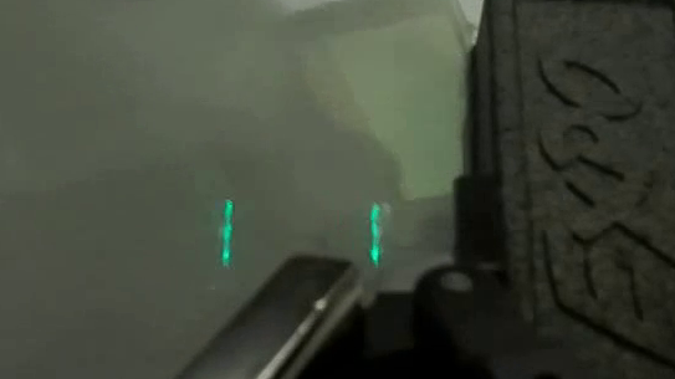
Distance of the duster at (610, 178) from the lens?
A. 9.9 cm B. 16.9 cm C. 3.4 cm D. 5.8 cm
B. 16.9 cm
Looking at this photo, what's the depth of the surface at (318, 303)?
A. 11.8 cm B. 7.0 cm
A. 11.8 cm
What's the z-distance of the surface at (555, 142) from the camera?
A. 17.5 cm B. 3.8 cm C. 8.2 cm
A. 17.5 cm
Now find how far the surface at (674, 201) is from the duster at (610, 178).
1.3 cm
